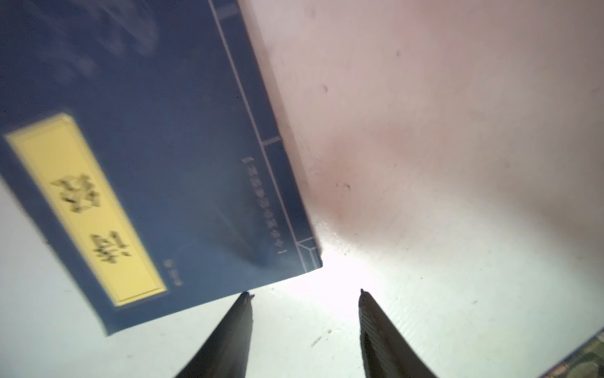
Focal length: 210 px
Q1. From the camera, how far is the spot at pixel (304, 121)?
A1. About 4 in.

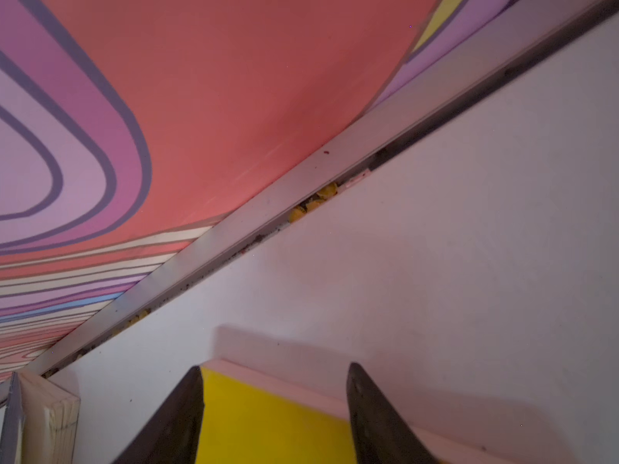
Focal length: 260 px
Q2. From the camera, how far is the spot at pixel (537, 205)?
A2. About 4 in.

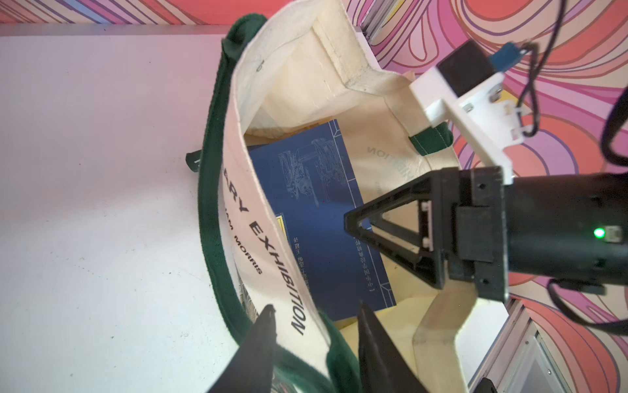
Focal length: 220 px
Q3. From the camera, how far is the spot at pixel (184, 145)?
A3. About 12 in.

